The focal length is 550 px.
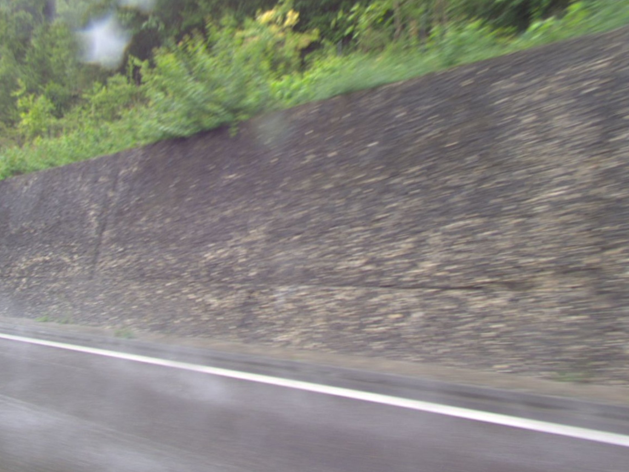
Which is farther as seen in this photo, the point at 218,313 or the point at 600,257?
the point at 218,313

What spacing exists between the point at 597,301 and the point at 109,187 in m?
10.2

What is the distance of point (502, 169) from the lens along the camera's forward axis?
24.6 ft

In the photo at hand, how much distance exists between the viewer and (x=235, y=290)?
924 cm

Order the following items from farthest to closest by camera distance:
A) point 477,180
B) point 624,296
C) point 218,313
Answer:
point 218,313
point 477,180
point 624,296

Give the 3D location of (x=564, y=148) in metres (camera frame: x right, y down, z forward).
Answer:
(2.96, -1.02, 7.15)

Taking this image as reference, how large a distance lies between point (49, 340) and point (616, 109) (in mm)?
10535

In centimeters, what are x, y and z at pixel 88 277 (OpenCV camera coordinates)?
(-516, 91, 1192)

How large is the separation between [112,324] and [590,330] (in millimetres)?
8423

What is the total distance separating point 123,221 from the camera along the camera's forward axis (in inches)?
461

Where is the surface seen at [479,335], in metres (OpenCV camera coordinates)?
(1.98, 1.19, 7.00)

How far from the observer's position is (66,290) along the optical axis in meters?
12.3

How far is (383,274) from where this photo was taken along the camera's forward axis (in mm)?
7941

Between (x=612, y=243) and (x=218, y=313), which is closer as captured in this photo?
(x=612, y=243)

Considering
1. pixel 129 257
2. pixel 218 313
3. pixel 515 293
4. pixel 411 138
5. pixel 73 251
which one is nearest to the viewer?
pixel 515 293

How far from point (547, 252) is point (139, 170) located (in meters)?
8.54

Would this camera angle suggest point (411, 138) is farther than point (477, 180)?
Yes

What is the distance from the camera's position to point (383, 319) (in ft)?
25.3

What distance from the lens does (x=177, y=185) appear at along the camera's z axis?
11.0 metres

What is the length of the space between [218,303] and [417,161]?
13.0 ft

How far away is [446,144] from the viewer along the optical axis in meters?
7.98

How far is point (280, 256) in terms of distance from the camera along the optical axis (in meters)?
8.99

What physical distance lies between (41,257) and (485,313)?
1115 cm
